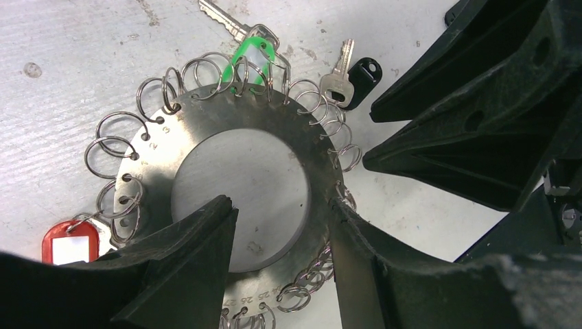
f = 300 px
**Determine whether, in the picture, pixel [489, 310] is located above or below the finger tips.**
below

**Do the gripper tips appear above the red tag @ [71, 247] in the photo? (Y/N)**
Y

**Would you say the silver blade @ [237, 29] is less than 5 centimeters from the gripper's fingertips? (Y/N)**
N

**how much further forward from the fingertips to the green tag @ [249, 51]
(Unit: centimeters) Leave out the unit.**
8.8

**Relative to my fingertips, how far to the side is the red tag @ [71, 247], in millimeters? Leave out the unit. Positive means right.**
-100

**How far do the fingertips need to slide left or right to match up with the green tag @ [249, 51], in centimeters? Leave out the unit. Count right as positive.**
-2.0

